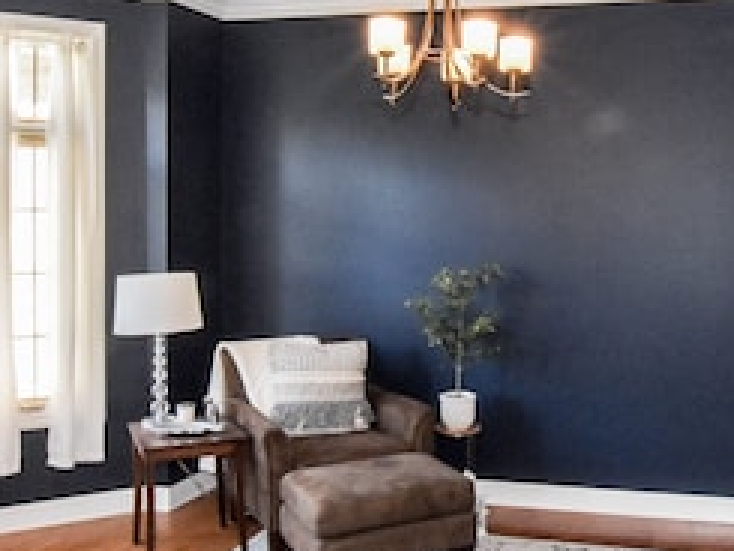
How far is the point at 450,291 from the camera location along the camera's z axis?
4.60 metres

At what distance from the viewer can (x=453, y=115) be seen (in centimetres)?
487

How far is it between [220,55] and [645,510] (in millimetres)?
3523

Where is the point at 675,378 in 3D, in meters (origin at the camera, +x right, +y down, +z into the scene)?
(1.61, 0.54, 4.46)

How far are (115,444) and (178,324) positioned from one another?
3.26 ft

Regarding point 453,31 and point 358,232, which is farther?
point 358,232

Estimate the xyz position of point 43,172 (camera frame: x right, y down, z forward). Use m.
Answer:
(-1.59, -0.53, 4.85)

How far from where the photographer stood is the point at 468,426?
4488 mm

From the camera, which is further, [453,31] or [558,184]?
[558,184]

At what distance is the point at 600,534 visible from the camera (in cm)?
431

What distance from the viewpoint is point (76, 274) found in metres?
4.81

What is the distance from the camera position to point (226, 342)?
5.11m

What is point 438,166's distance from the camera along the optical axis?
4921 millimetres

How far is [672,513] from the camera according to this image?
4.48 metres

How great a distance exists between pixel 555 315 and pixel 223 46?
2526 millimetres

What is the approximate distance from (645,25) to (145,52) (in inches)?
104

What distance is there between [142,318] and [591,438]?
232 centimetres

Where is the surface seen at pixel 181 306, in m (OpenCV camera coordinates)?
(-0.83, 0.14, 4.41)

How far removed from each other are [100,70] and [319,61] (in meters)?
1.15

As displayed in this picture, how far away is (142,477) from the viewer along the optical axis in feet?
15.1
